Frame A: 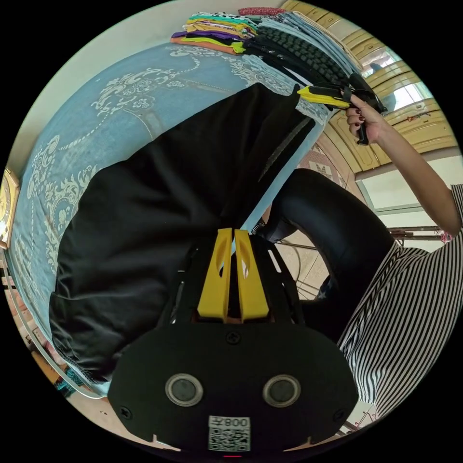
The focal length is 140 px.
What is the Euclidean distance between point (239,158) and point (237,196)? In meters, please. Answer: 0.065 metres
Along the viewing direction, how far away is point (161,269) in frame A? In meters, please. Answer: 0.165 metres
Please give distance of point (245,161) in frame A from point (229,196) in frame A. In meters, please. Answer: 0.064 metres
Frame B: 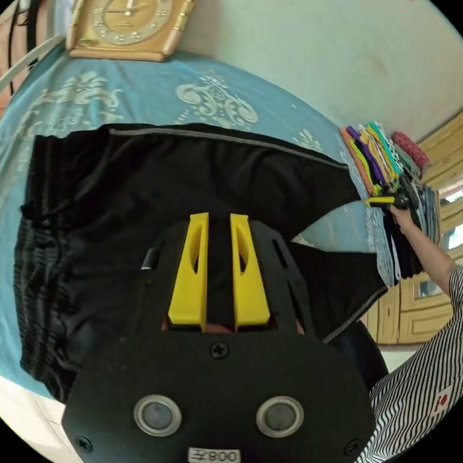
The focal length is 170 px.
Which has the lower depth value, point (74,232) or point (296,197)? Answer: point (74,232)
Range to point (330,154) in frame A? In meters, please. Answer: 0.870 metres
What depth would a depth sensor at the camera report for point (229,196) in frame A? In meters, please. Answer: 0.181 metres
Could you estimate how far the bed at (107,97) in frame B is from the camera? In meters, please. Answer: 0.201 metres
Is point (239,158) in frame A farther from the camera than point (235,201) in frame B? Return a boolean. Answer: false
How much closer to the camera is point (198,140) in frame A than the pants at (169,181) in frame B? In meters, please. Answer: 0.044 metres
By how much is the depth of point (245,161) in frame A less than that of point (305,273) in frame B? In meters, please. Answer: 0.103 metres
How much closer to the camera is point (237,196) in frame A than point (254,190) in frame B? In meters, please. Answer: 0.108 metres
